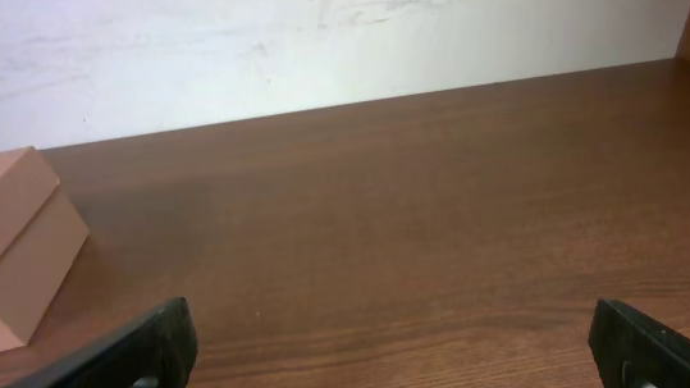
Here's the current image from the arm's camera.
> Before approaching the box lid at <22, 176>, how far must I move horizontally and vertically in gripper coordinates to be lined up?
To line the gripper up with the box lid at <22, 176> in its own frame, it should move 30.7 centimetres left and 7.6 centimetres down.
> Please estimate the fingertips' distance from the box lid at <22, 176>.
The fingertips are 39.1 centimetres from the box lid at <22, 176>.
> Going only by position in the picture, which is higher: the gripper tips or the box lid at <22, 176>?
The box lid at <22, 176> is higher in the picture.
